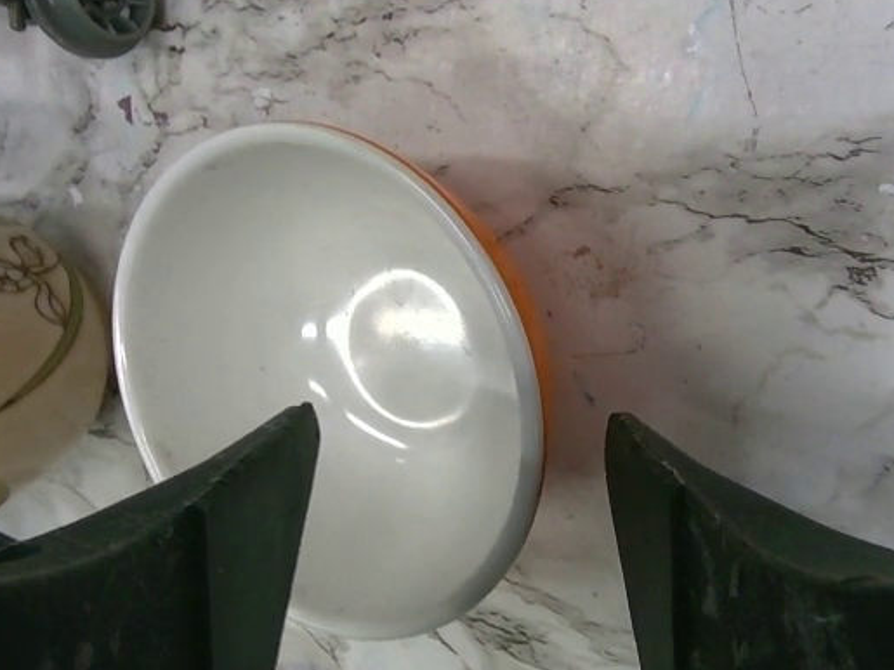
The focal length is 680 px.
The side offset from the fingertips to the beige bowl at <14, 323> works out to 0.14 m left.
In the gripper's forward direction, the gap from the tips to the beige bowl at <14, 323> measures 0.06 m.
